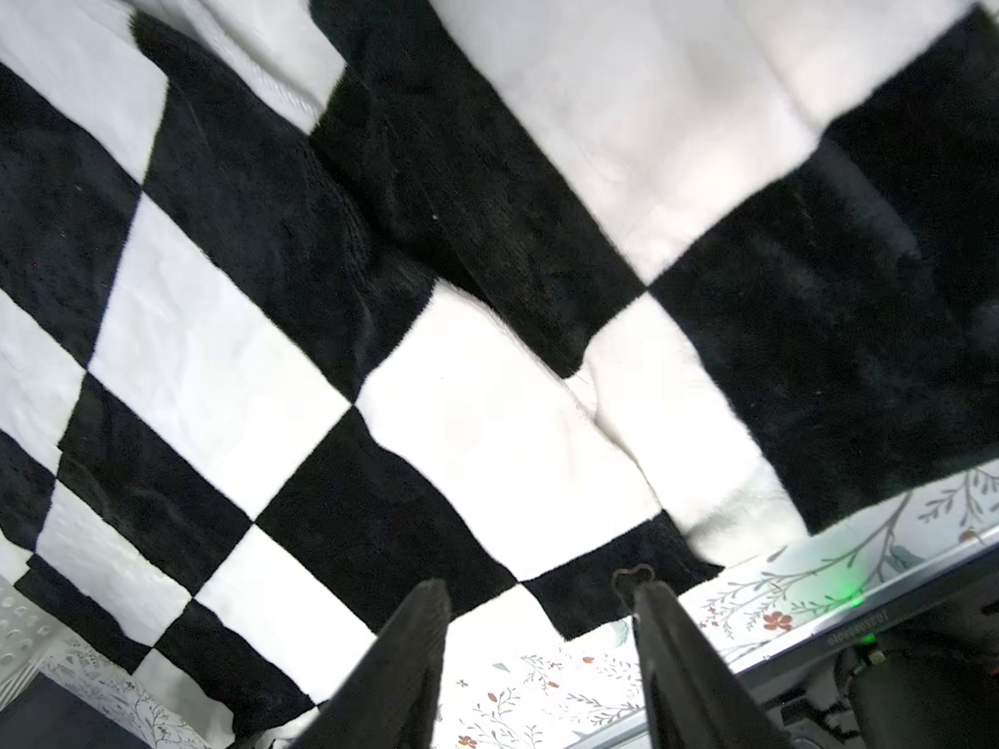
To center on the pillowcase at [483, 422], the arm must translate left.
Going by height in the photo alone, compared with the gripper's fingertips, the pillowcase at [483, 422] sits higher.
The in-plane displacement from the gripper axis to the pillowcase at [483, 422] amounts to 3.6 cm left and 3.7 cm down.
